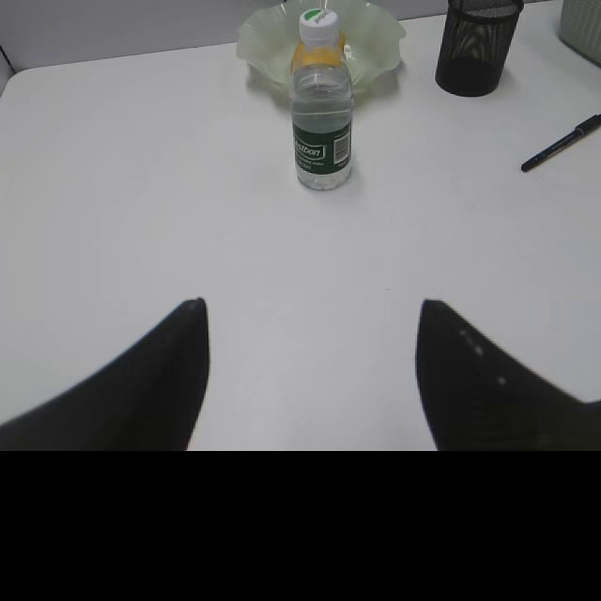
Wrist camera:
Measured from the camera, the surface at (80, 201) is 49 cm away.
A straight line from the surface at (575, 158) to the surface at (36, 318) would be 55 cm long.
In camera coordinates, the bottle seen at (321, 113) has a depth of 41 cm.
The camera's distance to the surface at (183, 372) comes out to 10 cm.
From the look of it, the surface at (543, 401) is 7 cm from the camera.
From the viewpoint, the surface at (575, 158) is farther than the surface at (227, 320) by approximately 11 cm.
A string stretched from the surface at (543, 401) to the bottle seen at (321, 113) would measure 35 cm.
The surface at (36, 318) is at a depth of 40 cm.
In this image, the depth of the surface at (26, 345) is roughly 38 cm.
